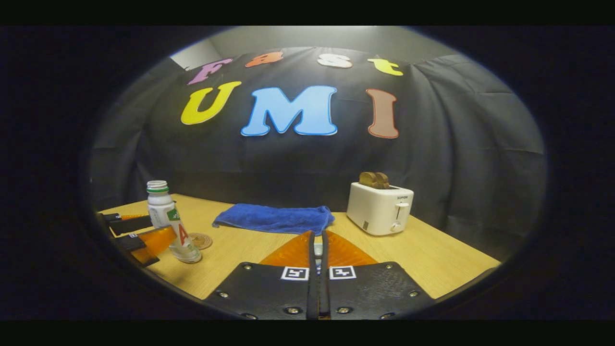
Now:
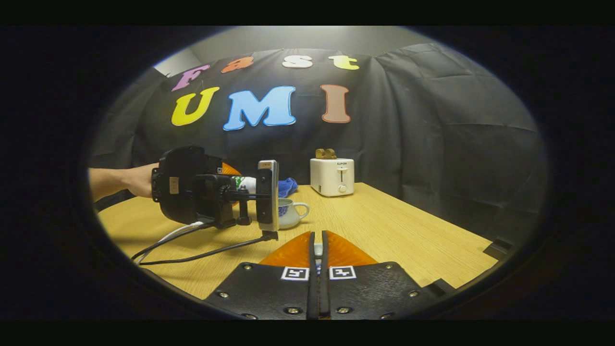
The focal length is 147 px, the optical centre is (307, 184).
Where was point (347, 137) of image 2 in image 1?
[392, 156]
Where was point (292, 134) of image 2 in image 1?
[329, 148]
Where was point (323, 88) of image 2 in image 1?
[369, 92]
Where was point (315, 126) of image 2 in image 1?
[358, 140]
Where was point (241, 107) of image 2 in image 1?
[267, 108]
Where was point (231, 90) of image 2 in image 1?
[256, 86]
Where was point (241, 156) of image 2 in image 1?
[261, 171]
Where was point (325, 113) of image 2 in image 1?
[372, 124]
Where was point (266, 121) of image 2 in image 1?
[298, 128]
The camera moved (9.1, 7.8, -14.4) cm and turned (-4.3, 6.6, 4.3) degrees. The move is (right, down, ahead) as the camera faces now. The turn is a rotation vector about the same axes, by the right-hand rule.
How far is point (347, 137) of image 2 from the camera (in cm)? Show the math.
Match in image 1: (392, 156)
Lens distortion: too large to triangulate
Depth by eye ~ 68.8 cm
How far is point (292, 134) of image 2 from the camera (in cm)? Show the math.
Match in image 1: (329, 148)
Lens distortion: too large to triangulate
Depth by eye ~ 66.0 cm
